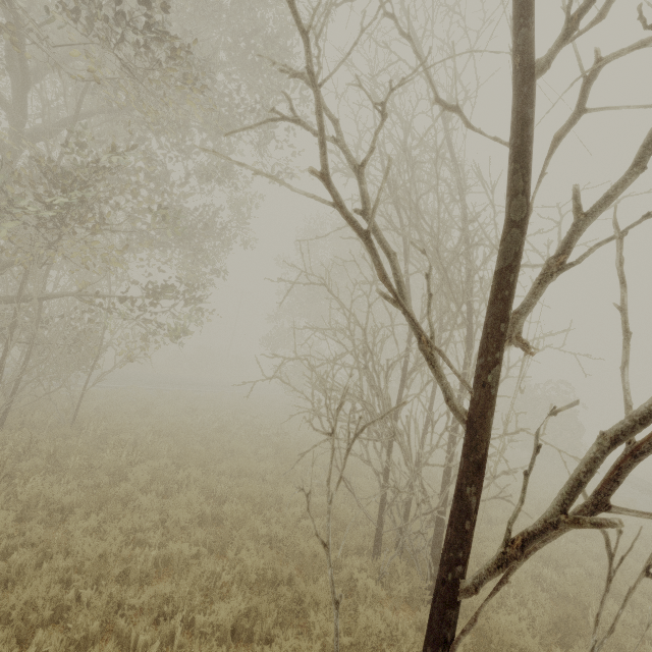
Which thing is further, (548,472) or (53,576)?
(548,472)

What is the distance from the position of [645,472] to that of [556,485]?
21.1 metres

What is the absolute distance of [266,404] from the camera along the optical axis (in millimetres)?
22688

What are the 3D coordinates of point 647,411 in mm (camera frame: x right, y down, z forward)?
(1087, 288, 1103)

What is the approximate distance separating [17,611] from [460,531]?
5154 mm

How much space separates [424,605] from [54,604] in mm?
5378

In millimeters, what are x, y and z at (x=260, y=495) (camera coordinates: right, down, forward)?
(-1500, 3872, 7441)

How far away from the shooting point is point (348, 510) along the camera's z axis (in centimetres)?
795

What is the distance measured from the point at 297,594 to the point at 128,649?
7.08 feet

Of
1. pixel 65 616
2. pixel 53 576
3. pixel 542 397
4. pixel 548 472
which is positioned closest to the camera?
pixel 65 616

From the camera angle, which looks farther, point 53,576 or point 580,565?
point 580,565

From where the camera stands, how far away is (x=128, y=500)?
6.75m

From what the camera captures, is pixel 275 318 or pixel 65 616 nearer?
pixel 65 616

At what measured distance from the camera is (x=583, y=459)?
4.13ft

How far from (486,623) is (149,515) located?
583 cm

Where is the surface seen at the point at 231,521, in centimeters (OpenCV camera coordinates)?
(-181, 375, 627)

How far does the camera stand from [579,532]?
977 cm

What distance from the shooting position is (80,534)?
5.19m

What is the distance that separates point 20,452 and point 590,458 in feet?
32.8

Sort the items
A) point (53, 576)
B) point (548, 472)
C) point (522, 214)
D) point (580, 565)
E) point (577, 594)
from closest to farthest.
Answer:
point (522, 214) < point (53, 576) < point (577, 594) < point (580, 565) < point (548, 472)

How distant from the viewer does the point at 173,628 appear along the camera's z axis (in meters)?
3.94

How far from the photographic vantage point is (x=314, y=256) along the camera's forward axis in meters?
22.7

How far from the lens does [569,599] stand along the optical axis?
6.03 m
